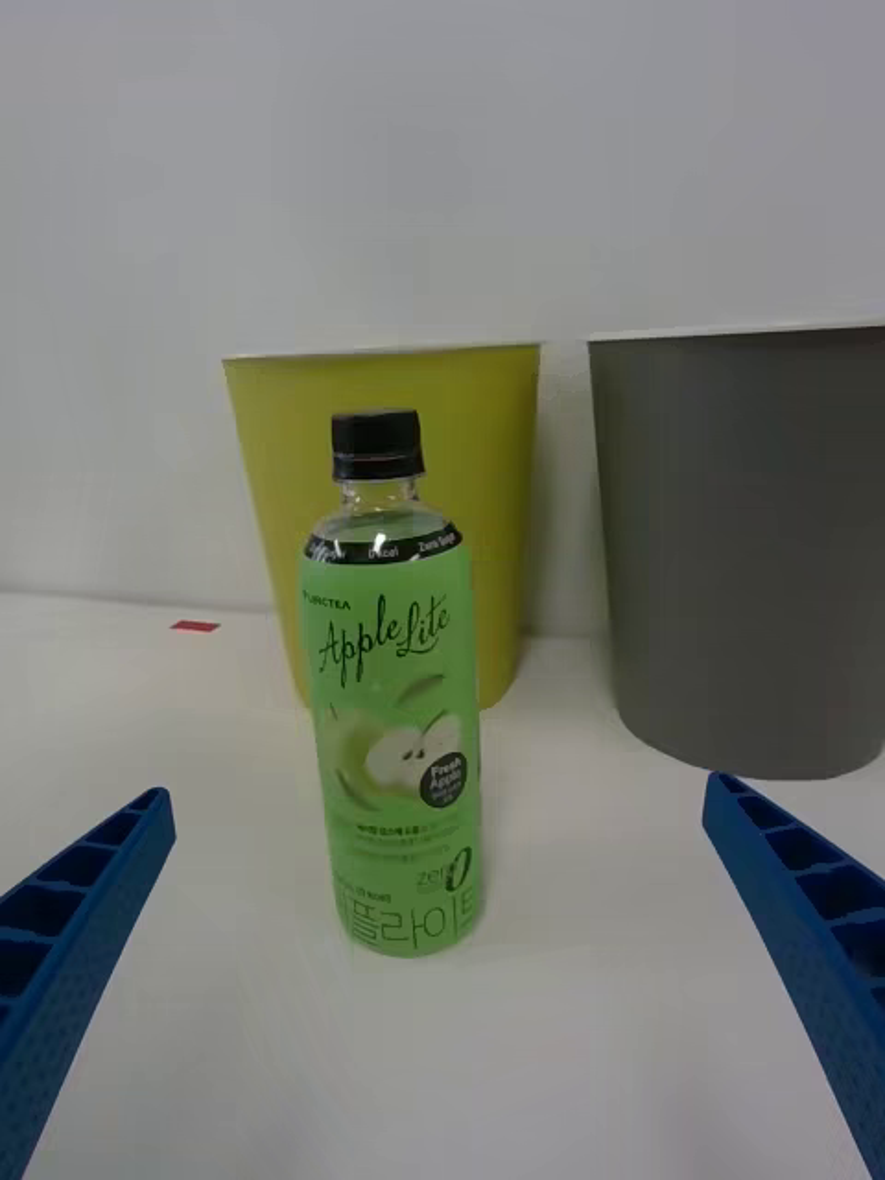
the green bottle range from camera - 0.231 m
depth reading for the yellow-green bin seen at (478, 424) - 0.391 m
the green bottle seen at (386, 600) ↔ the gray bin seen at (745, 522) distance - 0.193 m
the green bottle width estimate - 0.058 m
